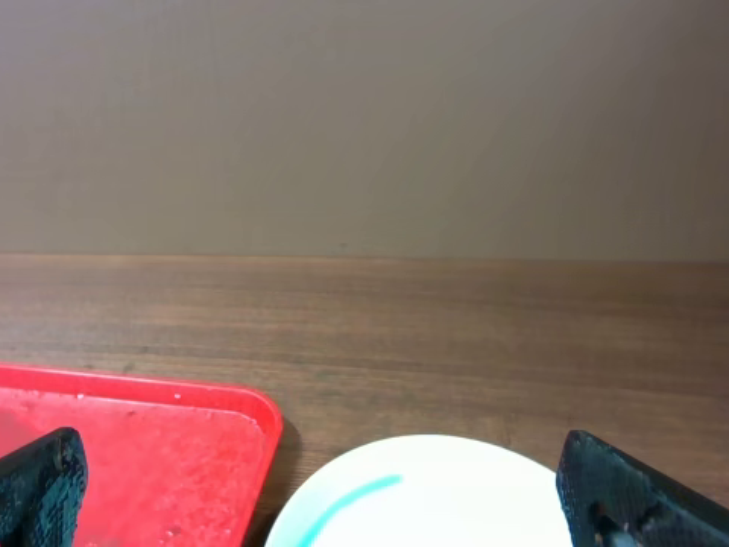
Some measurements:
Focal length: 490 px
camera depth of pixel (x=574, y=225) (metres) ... 0.604
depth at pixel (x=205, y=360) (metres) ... 0.436
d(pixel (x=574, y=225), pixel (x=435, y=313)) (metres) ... 0.221
